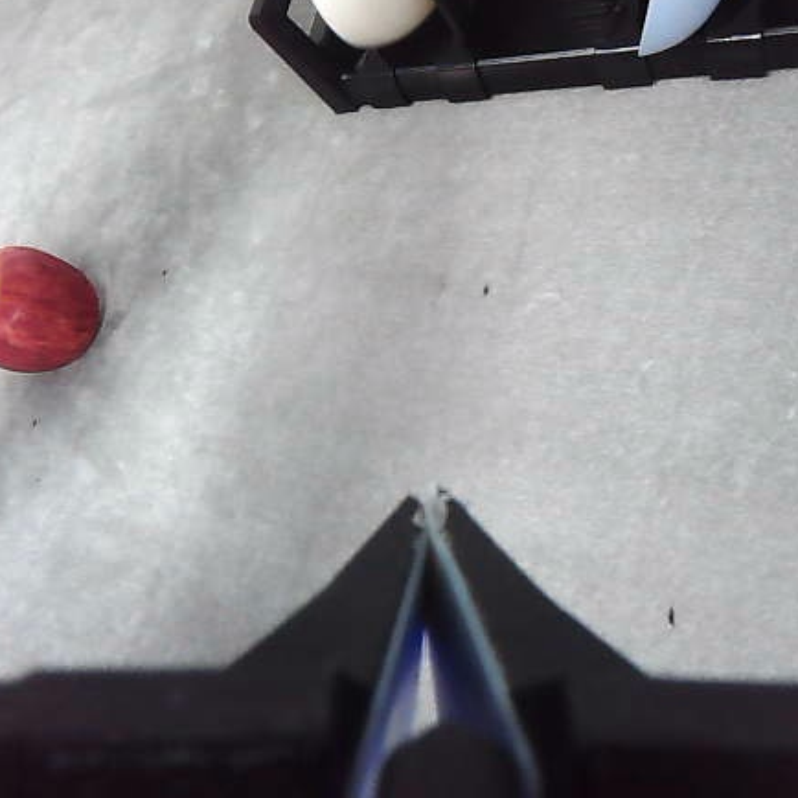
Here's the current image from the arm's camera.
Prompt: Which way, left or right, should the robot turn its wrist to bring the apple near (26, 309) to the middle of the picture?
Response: left

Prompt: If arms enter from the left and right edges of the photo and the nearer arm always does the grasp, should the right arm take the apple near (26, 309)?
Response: no

